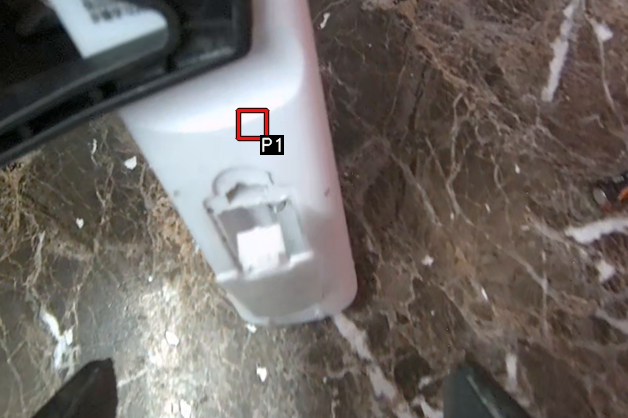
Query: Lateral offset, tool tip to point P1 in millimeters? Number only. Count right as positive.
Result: -4
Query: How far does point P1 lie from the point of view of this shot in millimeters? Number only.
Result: 95
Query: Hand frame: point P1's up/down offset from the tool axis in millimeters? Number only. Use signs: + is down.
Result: -50
